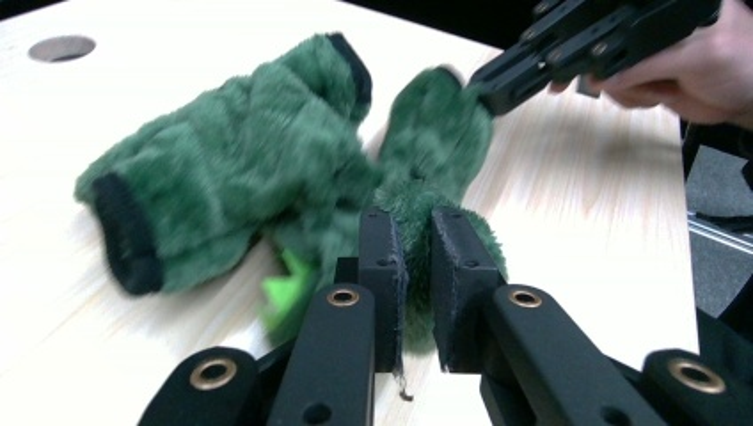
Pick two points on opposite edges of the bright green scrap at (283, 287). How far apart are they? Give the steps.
True size: about 3.6 cm
Edge pixels: (262, 320), (302, 261)
Size in the image = sqrt((302 - 262)^2 + (320 - 261)^2) = 71 px
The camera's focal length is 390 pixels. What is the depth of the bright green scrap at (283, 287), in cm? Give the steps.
Depth = focal length * true size / size in the image = 390 * 3.6 / 71 = 19.8 cm
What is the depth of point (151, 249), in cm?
15.9
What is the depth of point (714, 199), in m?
1.21
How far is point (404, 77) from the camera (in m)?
0.36
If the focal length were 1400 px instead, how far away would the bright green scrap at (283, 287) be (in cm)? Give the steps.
Depth = focal length * true size / size in the image = 1400 * 3.6 / 71 = 71.0 cm
